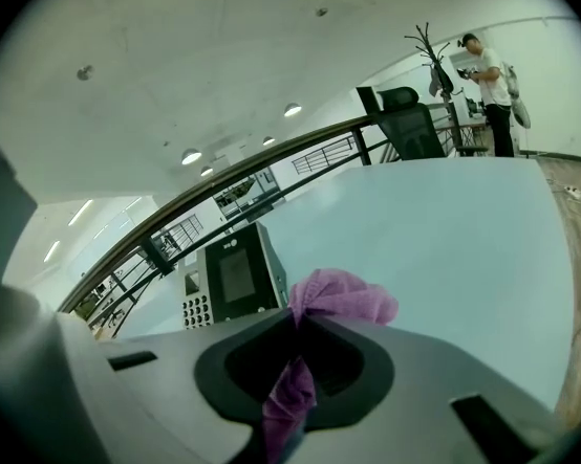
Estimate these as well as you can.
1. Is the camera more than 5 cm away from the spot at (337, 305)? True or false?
True
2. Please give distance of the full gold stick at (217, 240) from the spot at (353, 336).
No full gold stick in view, so I can't say.
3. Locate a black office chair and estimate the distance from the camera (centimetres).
(405, 113), 77 cm
